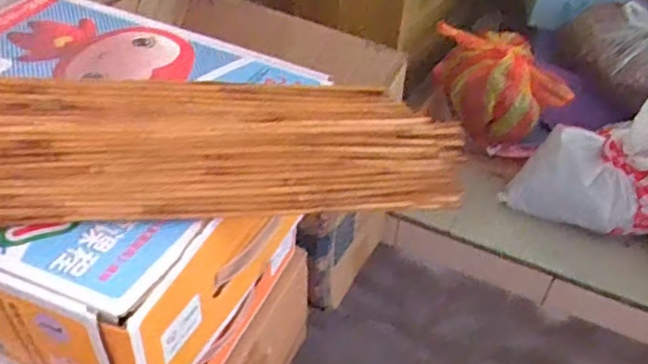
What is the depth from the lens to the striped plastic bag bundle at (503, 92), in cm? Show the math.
Edges: (440, 21), (529, 134)
True size across the line of sight ≈ 24.6 cm
Apparent size = sqrt((529 - 440)^2 + (134 - 21)^2) = 144 px
Focal length ≈ 610 px
Distance from the camera = focal length * true size / apparent size = 610 * 24.6 / 144 = 104.2 cm
